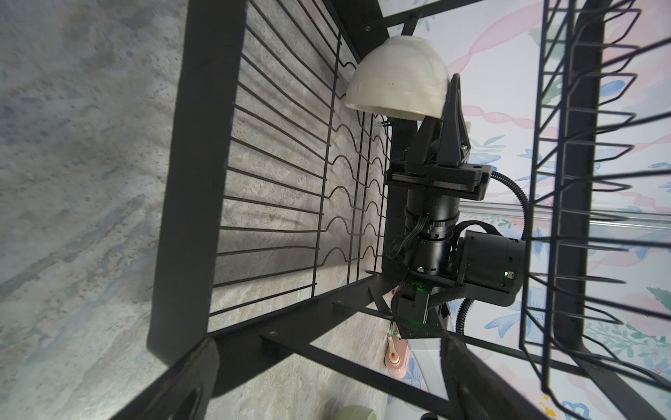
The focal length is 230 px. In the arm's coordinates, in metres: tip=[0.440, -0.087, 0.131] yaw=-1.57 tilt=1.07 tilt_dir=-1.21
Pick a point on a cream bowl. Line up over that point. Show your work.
Cream bowl: pixel (396, 78)
Where the gripper would land: (178, 283)
Error right in the image: about 0.160 m
Error up in the image: about 0.149 m
Image right, in the arm's axes = (cos(yaw), sin(yaw)) = (cos(-1.57), sin(-1.57)) = (0.001, -1.000)
Image up, in the arm's axes = (-sin(yaw), cos(yaw)) = (1.000, 0.001)
Move = error right * image right + error up * image up = 0.160 * (0.001, -1.000) + 0.149 * (1.000, 0.001) = (0.149, -0.160) m
Target = tip + move = (0.440, -0.087) + (0.149, -0.160) = (0.589, -0.247) m
Distance to move = sqrt(0.149^2 + (-0.160)^2) = 0.219 m
Lined up before the move (within 0.02 m)? 0.219 >= 0.02, so no
